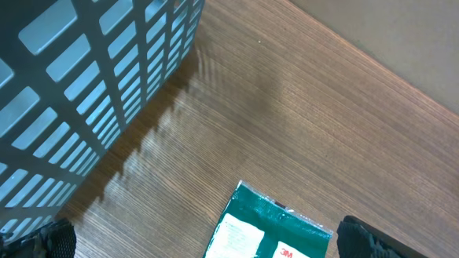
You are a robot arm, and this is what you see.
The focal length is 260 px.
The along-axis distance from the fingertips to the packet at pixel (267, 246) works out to 6 in.
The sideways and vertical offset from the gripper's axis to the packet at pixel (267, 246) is 3 in right and 7 in down.
